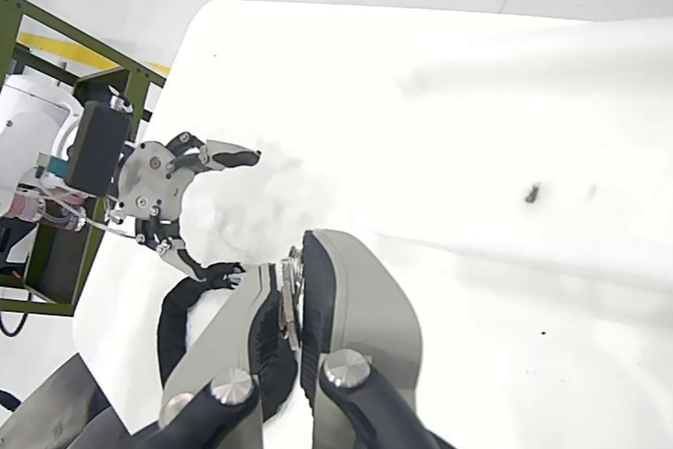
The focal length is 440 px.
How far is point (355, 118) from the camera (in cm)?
44.6
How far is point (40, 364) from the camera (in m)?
2.153
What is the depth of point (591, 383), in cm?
28.2
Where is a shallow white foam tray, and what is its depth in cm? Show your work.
Location: (641, 130)
Edge pixels: (555, 271), (603, 23)
Size in the image = sqrt((603 - 555)^2 + (271 - 23)^2) = 253 px
True size: about 16.4 cm
Distance from the camera = focal length * true size / size in the image = 440 * 16.4 / 253 = 28.5 cm
